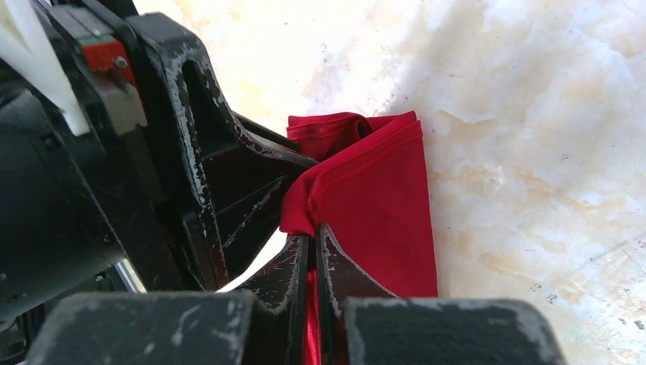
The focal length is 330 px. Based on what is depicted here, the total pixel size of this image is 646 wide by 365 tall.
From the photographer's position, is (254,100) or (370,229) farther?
(254,100)

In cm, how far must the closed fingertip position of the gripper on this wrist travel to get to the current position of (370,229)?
2.6

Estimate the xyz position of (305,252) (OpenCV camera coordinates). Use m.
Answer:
(-0.006, 0.022, 0.107)

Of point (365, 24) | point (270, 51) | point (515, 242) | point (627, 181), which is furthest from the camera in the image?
point (270, 51)

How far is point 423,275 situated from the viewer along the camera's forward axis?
0.532 feet

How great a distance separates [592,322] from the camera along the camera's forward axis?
0.135m

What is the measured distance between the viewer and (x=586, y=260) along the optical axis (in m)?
0.135

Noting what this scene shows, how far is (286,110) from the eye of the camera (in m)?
0.222

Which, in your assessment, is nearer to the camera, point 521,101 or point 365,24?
point 521,101

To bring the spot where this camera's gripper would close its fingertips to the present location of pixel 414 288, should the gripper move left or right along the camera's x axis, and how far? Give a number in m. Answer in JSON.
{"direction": "right", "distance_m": 0.049}

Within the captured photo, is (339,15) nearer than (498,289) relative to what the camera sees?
No

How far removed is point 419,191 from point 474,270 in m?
0.047

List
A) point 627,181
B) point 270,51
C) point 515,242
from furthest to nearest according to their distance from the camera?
point 270,51 > point 515,242 > point 627,181

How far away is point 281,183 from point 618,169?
0.136 m

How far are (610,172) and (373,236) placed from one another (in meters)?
0.099

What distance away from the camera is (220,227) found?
12.5cm

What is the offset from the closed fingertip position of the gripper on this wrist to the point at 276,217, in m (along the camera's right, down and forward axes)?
(-0.017, -0.006, 0.001)

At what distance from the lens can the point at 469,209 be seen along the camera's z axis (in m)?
0.160

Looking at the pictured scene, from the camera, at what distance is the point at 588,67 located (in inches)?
5.23

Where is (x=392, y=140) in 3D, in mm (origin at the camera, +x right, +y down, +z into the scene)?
(32, -21, 154)

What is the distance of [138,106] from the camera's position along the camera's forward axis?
0.072 m

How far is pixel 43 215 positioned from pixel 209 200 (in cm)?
4.0

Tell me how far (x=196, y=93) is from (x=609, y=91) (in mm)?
154

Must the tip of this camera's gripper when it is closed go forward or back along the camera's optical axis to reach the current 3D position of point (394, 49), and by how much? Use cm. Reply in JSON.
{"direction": "forward", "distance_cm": 3.0}

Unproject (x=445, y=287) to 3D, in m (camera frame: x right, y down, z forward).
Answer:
(0.062, 0.053, 0.168)

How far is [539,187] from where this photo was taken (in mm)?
144

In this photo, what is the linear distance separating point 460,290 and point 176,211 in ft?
0.451
